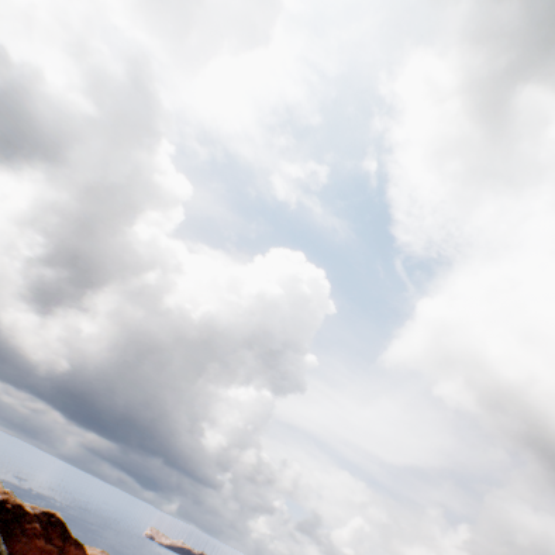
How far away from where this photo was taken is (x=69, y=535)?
57.4 m

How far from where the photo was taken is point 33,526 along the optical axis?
177 feet

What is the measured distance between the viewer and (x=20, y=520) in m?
53.0

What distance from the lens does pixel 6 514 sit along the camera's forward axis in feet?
169
